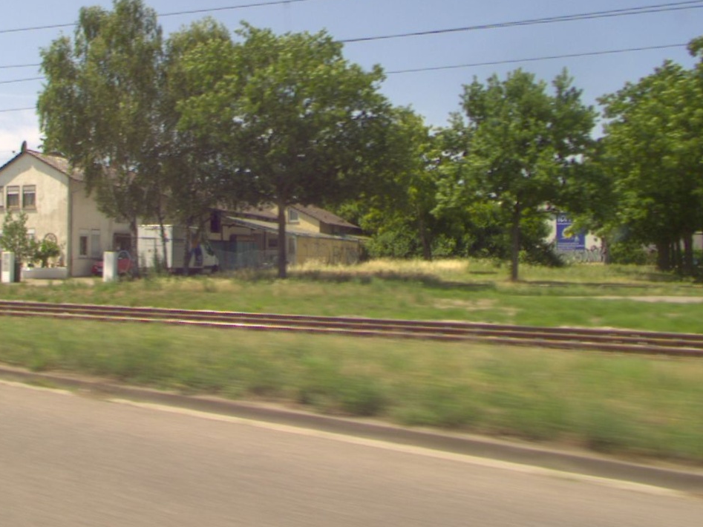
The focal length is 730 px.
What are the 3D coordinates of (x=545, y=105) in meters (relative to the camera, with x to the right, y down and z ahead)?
(9.76, -7.85, 39.63)

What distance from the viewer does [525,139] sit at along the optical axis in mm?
36262

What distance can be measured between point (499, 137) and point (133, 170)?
16.3 meters

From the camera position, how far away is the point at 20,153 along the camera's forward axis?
132 feet

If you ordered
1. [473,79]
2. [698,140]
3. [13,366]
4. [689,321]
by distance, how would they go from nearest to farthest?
1. [13,366]
2. [689,321]
3. [698,140]
4. [473,79]

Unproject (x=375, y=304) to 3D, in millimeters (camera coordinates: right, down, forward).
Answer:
(567, 1073, 20304)

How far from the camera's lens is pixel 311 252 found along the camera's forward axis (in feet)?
190

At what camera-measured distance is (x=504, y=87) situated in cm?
3848

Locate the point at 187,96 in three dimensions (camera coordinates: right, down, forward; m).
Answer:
(-7.27, -7.14, 31.43)

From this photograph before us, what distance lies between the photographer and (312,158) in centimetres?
3218

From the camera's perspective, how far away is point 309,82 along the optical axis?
27.9m

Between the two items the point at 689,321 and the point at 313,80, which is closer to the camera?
the point at 689,321

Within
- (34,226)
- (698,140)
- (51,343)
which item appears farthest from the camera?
(34,226)

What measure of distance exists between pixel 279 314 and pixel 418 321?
345cm

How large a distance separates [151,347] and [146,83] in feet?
79.5

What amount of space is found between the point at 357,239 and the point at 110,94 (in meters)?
43.5

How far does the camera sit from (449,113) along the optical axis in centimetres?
3857

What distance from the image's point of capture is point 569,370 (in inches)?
311

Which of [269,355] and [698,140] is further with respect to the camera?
[698,140]

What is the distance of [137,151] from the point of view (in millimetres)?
29346

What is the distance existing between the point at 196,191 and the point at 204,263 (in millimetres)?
8736

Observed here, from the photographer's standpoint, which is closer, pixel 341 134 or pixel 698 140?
pixel 341 134

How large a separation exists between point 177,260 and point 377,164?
41.1 ft
